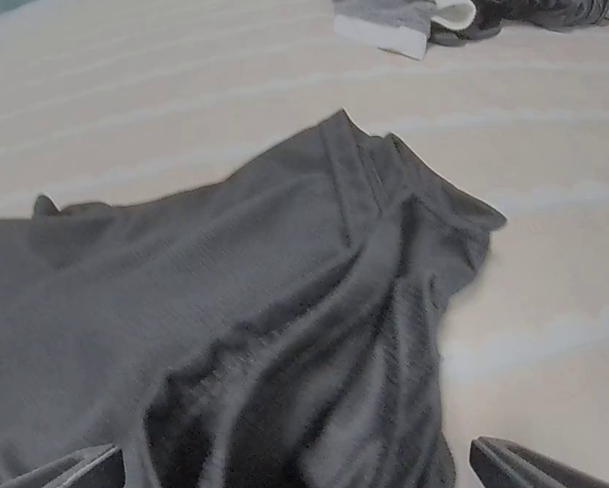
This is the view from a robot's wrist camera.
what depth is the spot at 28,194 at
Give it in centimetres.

approx. 23.6 centimetres

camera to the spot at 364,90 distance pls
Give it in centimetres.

approx. 26.9 centimetres

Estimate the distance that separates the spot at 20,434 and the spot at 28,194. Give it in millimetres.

approx. 187 millimetres

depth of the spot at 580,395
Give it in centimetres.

approx. 12.0 centimetres

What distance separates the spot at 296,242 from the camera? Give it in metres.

approx. 0.153 metres

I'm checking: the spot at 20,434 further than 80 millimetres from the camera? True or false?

true

